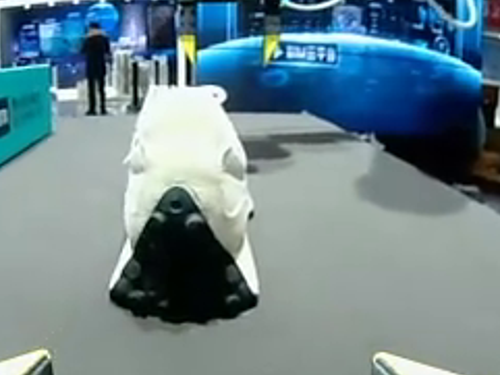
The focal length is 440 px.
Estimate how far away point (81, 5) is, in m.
5.54
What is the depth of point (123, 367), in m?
0.20
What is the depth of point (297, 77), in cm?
226.2
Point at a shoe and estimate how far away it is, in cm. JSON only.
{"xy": [185, 268], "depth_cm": 23.4}
